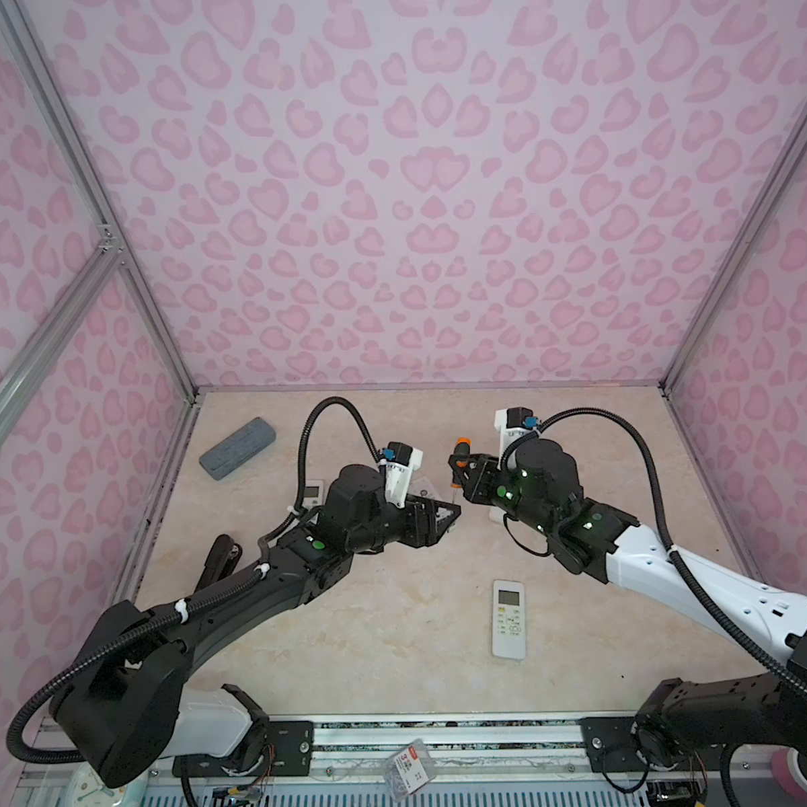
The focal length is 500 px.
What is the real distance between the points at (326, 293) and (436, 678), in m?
0.770
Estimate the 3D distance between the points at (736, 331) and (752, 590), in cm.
75.8
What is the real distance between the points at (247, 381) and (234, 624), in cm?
84.5
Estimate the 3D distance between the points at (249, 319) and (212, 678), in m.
0.710
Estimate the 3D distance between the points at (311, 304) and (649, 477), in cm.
76.1
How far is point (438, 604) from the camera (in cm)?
88.9
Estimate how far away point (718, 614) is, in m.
0.450
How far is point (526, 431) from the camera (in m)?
0.702
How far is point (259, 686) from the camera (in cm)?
80.8
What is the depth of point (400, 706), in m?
0.792
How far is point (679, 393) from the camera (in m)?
1.256
